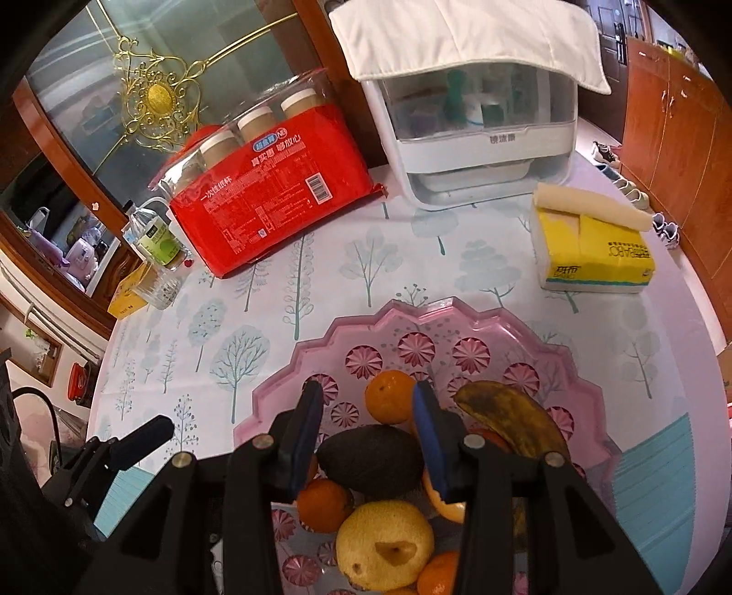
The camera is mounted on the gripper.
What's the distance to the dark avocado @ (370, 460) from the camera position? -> 6.7 inches
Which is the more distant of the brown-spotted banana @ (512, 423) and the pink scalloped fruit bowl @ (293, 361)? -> the pink scalloped fruit bowl
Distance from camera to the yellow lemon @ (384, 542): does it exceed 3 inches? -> yes
